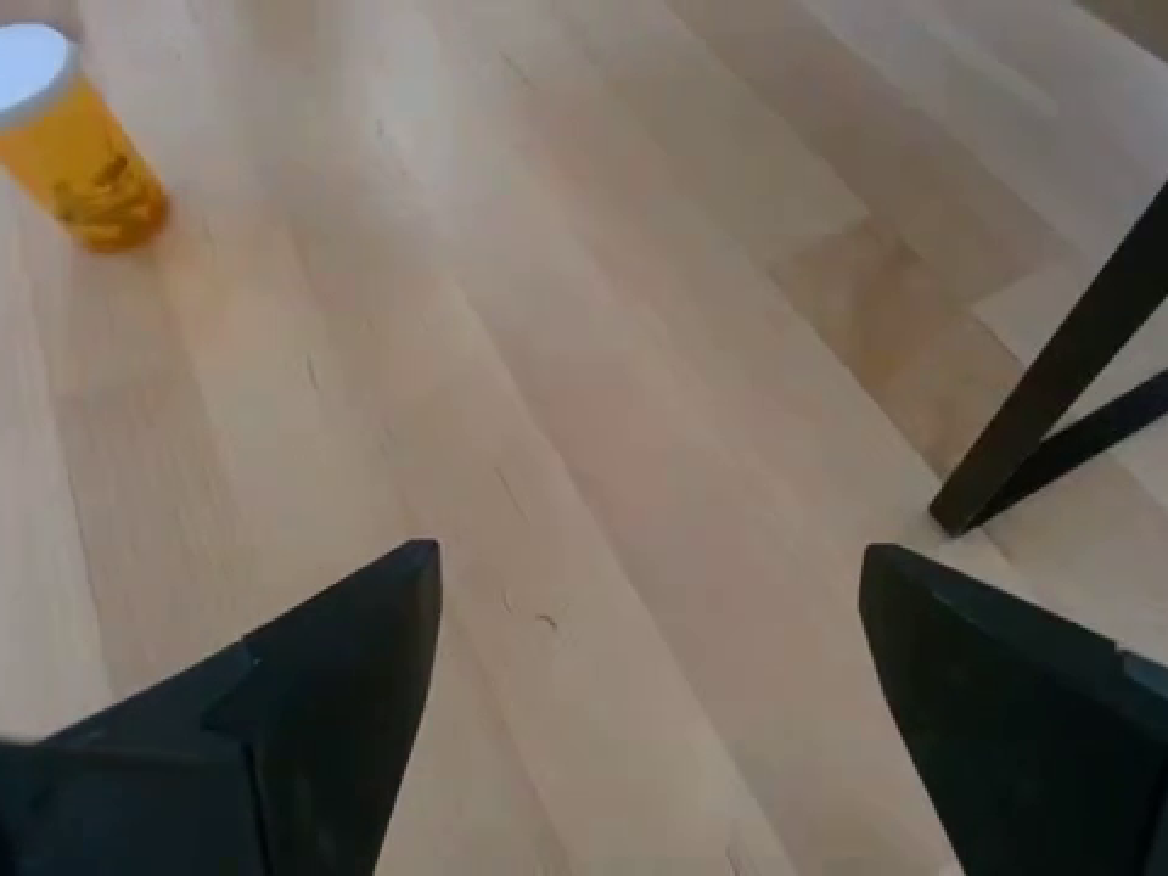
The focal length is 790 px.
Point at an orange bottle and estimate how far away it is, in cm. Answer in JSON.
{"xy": [13, 93], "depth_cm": 23.9}
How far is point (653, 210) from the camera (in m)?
0.284
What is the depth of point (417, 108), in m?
0.320
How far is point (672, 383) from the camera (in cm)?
24.9
